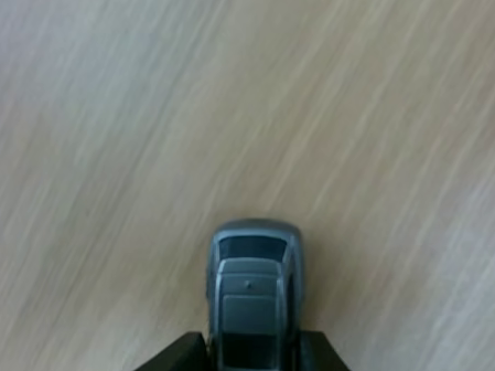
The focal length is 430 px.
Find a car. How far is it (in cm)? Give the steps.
Location: (256, 254)
Edge pixels: (208, 335), (298, 335)
Apparent size = 298 − 208 = 90 px
Physical size ≈ 2.3 cm
Depth = focal length × physical size / apparent size = 430 × 2.3 / 90 = 11.0 cm
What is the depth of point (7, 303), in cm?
13.1
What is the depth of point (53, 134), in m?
0.124
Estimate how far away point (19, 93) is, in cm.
12.3
